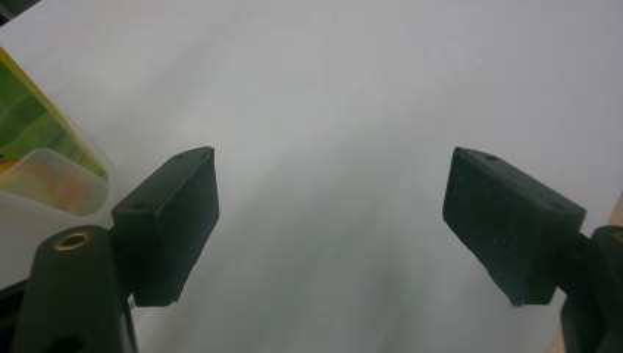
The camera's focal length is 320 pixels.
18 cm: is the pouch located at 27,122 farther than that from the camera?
Nope.
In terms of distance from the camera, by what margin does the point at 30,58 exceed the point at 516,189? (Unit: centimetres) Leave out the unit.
20.7
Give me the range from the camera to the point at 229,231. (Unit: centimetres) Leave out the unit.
15.1
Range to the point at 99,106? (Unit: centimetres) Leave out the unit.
22.5
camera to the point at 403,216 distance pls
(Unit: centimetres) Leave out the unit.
13.7
